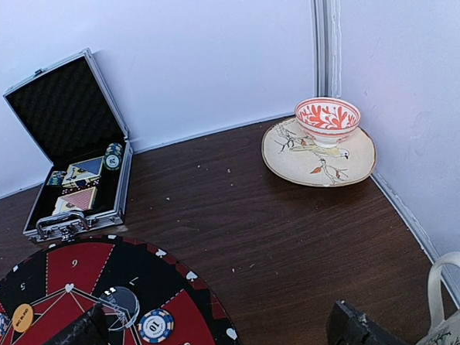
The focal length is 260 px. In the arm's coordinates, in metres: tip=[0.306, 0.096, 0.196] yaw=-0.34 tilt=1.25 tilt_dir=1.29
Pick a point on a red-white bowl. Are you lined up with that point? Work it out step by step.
Red-white bowl: pixel (328, 120)
Where the gripper would land if it went straight down: below the picture
Gap right in the picture: about 0.181 m
Gap up in the picture: about 0.380 m
Picture right, in the arm's axes = (cos(yaw), sin(yaw)) = (cos(-0.34), sin(-0.34)) = (0.943, -0.333)
Picture up, in the arm's axes = (-sin(yaw), cos(yaw)) = (0.333, 0.943)
Move = gap right * picture right + gap up * picture up = 0.181 * (0.943, -0.333) + 0.380 * (0.333, 0.943) = (0.297, 0.298) m
Target = tip + move = (0.306, 0.096) + (0.297, 0.298) = (0.603, 0.394) m
Distance to move = sqrt(0.297^2 + 0.298^2) = 0.421 m
Lined up (within 0.02 m)? 0.421 >= 0.02, so no
